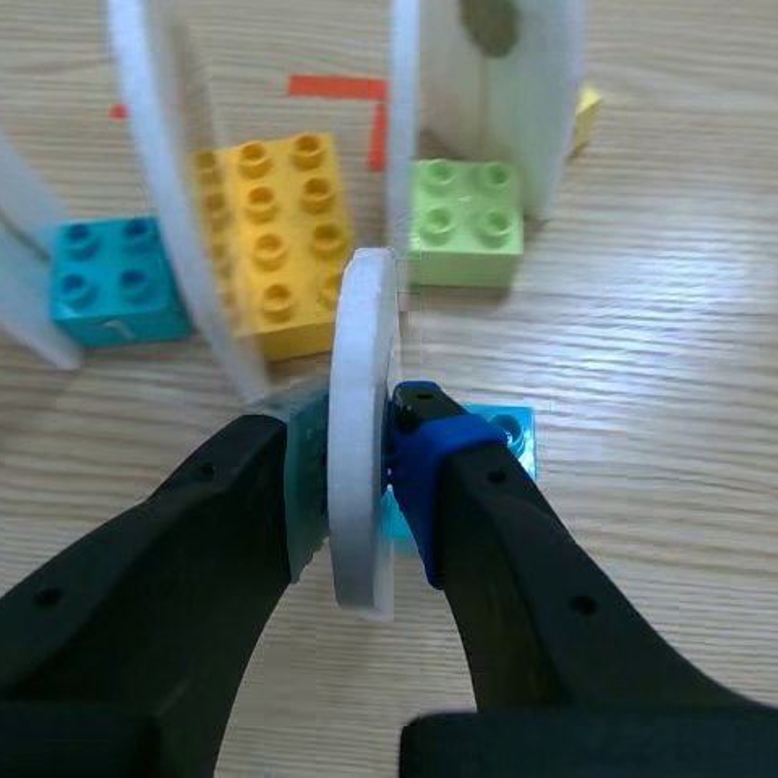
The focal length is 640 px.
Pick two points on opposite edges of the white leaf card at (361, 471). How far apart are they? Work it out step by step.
True size ≈ 6.0 cm
Edges: (359, 614), (365, 248)
Apparent size = √((365 - 359)² + (614 - 248)²) = 366 px
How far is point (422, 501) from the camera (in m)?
0.10
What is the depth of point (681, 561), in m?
0.17
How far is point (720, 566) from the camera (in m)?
0.17
